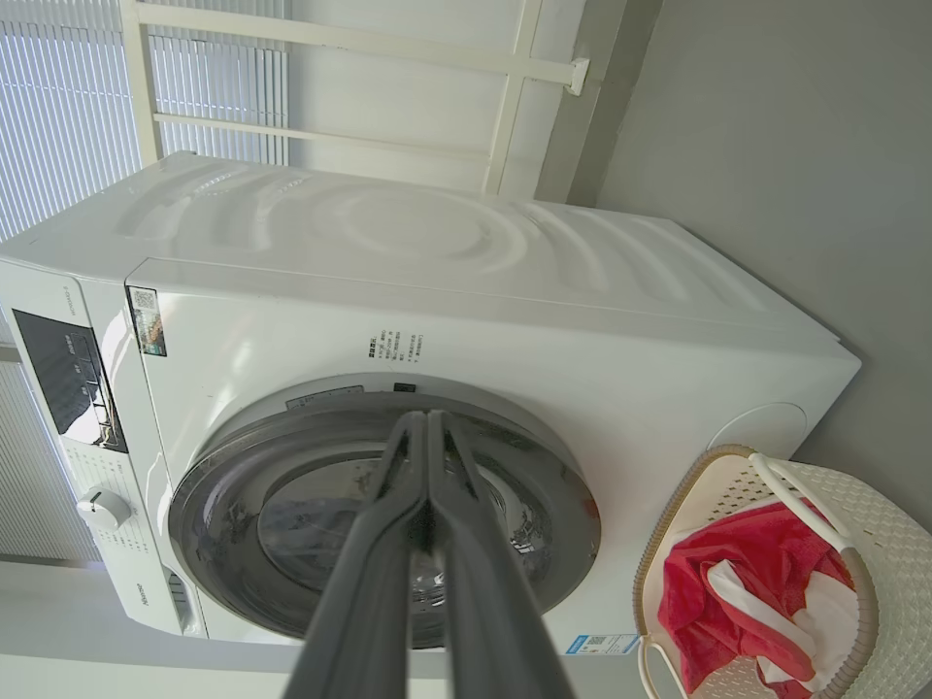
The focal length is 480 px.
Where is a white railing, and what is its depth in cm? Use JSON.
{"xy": [514, 64], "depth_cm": 101.4}
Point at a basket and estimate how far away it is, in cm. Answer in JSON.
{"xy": [911, 581], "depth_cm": 31.9}
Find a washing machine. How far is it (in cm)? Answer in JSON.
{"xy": [254, 307], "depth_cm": 40.3}
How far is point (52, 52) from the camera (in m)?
1.06
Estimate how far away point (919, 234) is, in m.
0.40
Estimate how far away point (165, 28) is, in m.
1.02
